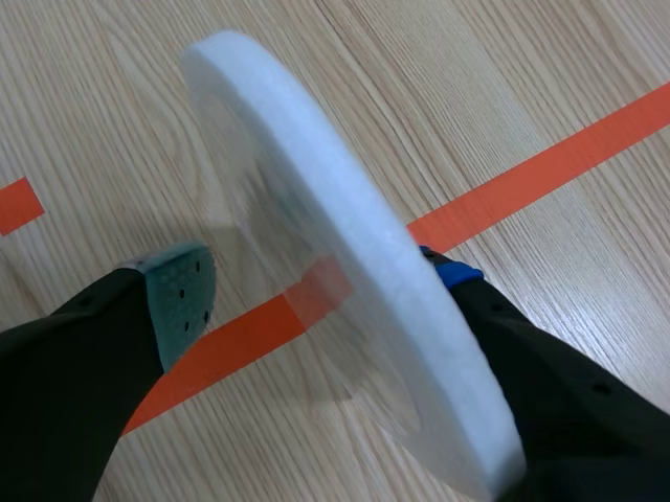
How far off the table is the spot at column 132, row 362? 79 mm.
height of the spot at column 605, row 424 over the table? 132 mm.
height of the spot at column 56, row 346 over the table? 106 mm.
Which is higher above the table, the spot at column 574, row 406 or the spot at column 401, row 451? The spot at column 574, row 406.
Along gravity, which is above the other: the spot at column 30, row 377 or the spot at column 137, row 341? The spot at column 30, row 377.
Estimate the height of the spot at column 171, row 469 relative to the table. 0 mm.
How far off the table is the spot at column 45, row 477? 105 mm.
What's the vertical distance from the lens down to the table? 194 mm.
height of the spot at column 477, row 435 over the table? 118 mm.
